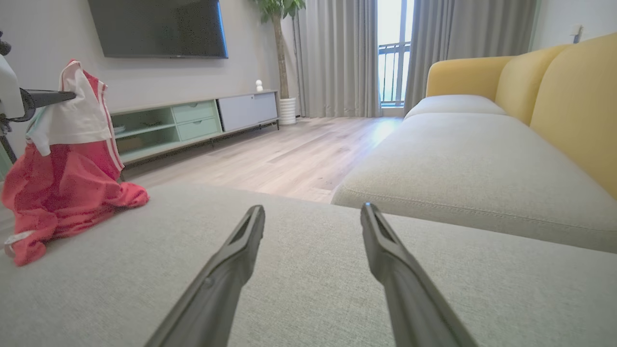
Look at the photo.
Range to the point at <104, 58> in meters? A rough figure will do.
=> 1.7 m
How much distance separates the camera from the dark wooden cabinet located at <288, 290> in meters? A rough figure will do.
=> Can't see any dark wooden cabinet
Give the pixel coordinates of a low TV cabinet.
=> <192, 120>
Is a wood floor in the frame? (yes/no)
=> Yes
